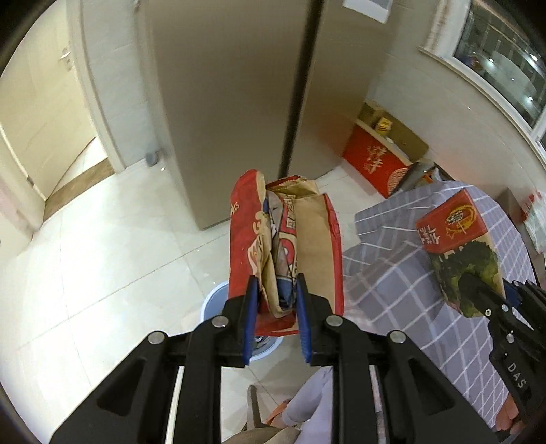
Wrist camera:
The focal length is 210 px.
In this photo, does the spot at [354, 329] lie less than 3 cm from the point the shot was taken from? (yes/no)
no
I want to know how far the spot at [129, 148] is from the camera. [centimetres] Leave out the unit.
102.8
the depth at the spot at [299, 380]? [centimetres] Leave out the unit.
65.7
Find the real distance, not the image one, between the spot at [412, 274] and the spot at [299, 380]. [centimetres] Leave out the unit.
71.7
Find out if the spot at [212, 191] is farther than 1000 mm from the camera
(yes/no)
no
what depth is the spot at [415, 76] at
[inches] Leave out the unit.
29.9
